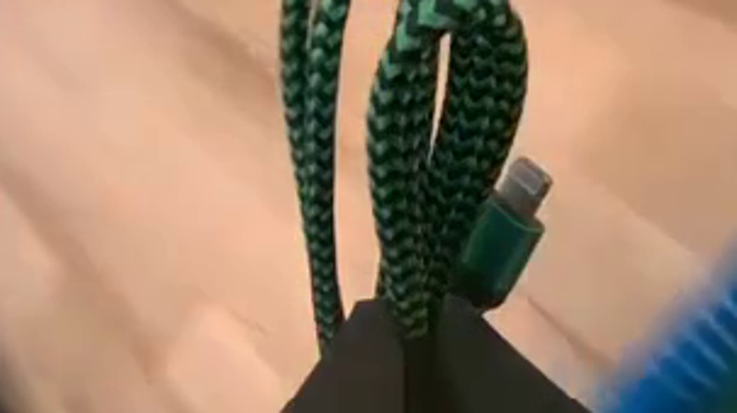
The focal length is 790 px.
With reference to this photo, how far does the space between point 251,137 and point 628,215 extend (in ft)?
0.539

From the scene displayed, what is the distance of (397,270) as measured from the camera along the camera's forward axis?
0.327 ft

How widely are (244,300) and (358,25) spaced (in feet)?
0.421

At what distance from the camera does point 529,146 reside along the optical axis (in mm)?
299

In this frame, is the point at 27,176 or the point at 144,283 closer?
the point at 144,283

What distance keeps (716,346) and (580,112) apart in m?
0.093

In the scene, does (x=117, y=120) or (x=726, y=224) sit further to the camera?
(x=117, y=120)

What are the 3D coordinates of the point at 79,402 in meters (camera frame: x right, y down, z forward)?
(-0.137, 0.093, 0.366)

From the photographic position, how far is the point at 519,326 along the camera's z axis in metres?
0.289

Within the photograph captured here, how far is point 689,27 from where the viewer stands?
283 millimetres

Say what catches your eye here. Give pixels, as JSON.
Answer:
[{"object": "green braided USB cable", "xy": [404, 74]}]

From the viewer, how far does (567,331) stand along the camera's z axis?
0.281 m

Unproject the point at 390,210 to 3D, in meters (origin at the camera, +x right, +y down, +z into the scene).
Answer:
(0.003, 0.000, 0.100)

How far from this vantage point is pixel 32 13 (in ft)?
1.408

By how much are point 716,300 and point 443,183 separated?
19.1 centimetres

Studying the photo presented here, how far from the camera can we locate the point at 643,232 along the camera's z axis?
277 mm

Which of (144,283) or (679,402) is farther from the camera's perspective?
(144,283)

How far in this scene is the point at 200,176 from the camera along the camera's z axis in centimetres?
36.0
